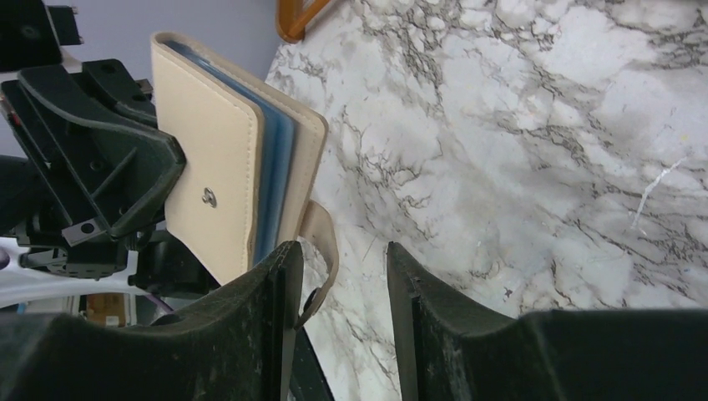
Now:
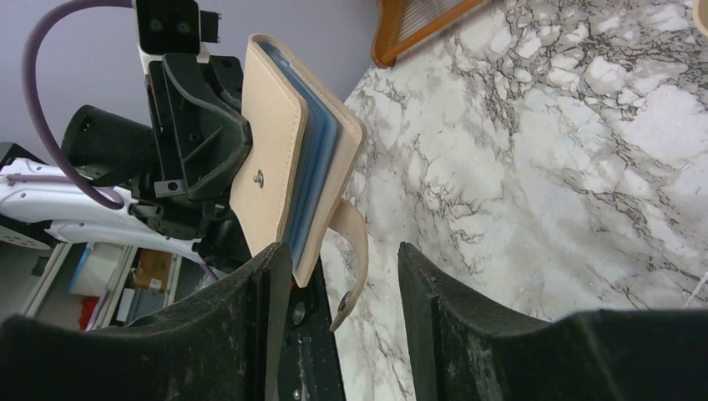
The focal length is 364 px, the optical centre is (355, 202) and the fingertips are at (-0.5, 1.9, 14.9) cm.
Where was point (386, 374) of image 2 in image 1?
[365, 359]
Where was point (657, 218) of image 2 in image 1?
[592, 143]
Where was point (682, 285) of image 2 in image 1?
[627, 205]
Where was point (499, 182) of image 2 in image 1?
[435, 139]
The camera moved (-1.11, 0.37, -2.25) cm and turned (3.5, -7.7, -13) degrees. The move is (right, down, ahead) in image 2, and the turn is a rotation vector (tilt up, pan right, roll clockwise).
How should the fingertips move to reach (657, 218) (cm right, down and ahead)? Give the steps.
In image 1: (592, 143)
Lens distortion: small, but there's too little parallax to triangulate reliably
Depth by eye ≈ 21.3 cm
Right of the camera ≈ 17.9 cm
Down from the camera ≈ 0.9 cm
Offset = (right, down, depth) − fingertips = (17.9, 0.9, 21.3) − (-0.5, 1.9, 14.9) = (18.4, -1.0, 6.4) cm
Between the fingers? no
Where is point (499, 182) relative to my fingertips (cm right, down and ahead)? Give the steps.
In image 1: (435, 139)
Lens distortion: small
Without the rotation = (435, 139) rotated by (-3.5, 7.7, 13) degrees = (497, 185)
Parallax in y = 185 − 182 = 3 px, too small to triangulate
Depth by eye ≈ 31.5 cm
Right of the camera = (x − centre x) × depth / focal length = (499 − 355) × 31.5 / 364 = 12.5 cm
Down from the camera = (y − centre y) × depth / focal length = (182 − 202) × 31.5 / 364 = -1.7 cm
Offset = (right, down, depth) − fingertips = (12.5, -1.7, 31.5) − (-0.5, 1.9, 14.9) = (13.0, -3.6, 16.6) cm
Between the fingers? no
